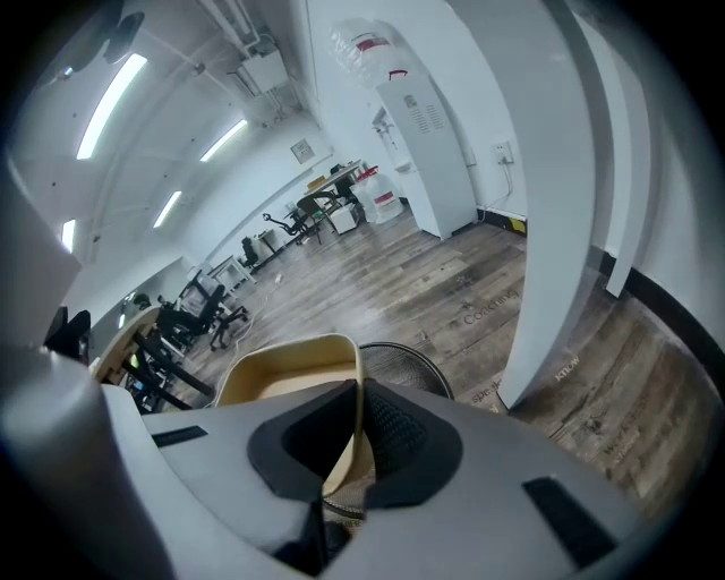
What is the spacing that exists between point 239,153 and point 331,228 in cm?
364.8

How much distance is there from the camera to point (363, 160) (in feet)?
7.284

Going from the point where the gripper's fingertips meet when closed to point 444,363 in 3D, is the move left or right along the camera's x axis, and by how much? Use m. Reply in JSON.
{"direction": "right", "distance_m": 0.230}

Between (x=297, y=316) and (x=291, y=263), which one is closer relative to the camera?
(x=297, y=316)

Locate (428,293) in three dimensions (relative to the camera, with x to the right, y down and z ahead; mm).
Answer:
(258, 4, 649)

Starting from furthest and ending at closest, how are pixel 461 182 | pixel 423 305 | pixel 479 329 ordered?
pixel 461 182, pixel 423 305, pixel 479 329

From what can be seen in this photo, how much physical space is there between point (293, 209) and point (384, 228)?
12.130 feet

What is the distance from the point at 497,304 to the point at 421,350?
11.17 inches

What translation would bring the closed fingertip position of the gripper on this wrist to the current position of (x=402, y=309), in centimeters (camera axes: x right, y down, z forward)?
(16.2, 1.4, 55.7)

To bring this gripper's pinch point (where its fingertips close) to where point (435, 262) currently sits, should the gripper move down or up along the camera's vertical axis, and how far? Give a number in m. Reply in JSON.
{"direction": "up", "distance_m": 0.200}

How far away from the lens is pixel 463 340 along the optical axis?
0.439 meters

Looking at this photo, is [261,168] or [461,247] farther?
[261,168]

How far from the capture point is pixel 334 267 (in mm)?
1405

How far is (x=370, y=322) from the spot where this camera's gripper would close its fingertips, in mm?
602

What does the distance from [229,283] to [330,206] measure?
4.826 meters

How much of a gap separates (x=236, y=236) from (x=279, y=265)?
274.8 cm

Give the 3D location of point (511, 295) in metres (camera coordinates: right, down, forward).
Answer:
(0.473, 0.007, 0.443)

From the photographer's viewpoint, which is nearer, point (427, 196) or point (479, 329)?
point (479, 329)

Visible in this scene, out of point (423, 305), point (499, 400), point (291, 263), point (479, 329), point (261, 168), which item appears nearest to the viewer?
point (499, 400)

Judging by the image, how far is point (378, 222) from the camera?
1.707m

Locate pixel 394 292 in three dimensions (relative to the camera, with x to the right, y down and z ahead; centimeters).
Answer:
(14.2, 0.0, 76.7)

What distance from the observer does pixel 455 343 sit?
446 mm

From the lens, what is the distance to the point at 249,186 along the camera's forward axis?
3.680 meters

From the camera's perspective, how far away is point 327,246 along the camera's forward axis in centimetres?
212.3

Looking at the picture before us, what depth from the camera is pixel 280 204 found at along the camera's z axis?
4187 mm

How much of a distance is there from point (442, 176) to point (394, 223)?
789 millimetres

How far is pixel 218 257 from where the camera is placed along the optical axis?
439.7cm
